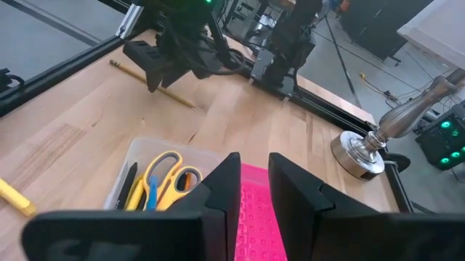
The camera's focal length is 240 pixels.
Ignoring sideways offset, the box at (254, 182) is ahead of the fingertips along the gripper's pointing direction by 243 millimetres.
